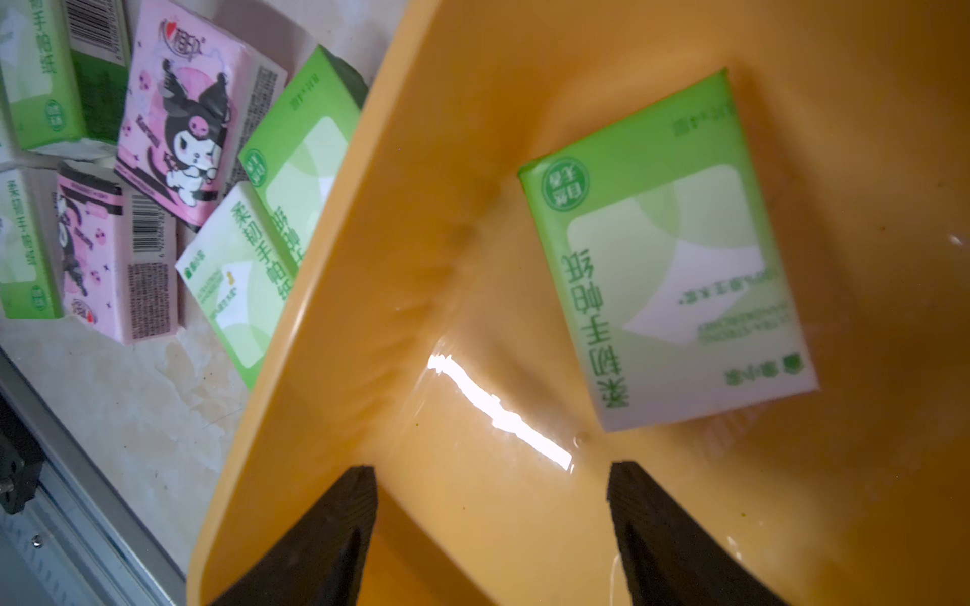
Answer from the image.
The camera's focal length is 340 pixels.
Input: If I tell you to grab whichever is farther right in the image, which do you take, the green-and-white pocket tissue pack at [644, 200] or the pink pack at [203, 87]?
Output: The green-and-white pocket tissue pack.
Input: Suppose scene points in front of the lens get negative z values. Which object's z is the minimum of the two, the green-and-white pocket tissue pack at [644, 200] or the pink pack at [203, 87]?
Output: The pink pack.
Input: If the pink pack at [203, 87] tows the green-and-white pocket tissue pack at [644, 200] behind it, which way is the pair heading in the image, right or left?
Output: Left.
Input: Moving at the same steady speed straight from the camera, which could the gripper reach first, the green-and-white pocket tissue pack at [644, 200] or the pink pack at [203, 87]?
Output: The green-and-white pocket tissue pack.
